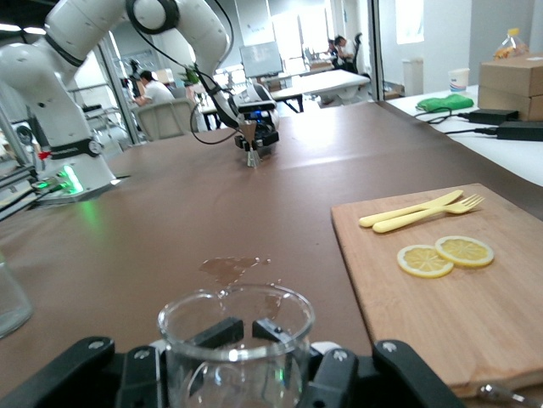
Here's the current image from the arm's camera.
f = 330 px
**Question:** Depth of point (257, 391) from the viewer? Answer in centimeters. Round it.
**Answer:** 11 cm

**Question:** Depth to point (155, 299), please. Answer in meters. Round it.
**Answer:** 0.43 m

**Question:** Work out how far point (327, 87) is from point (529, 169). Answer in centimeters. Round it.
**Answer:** 206 cm

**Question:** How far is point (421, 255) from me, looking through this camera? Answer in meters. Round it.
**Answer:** 0.37 m

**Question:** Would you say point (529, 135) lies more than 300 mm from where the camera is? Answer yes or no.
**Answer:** yes

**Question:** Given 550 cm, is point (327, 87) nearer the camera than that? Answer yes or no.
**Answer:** yes

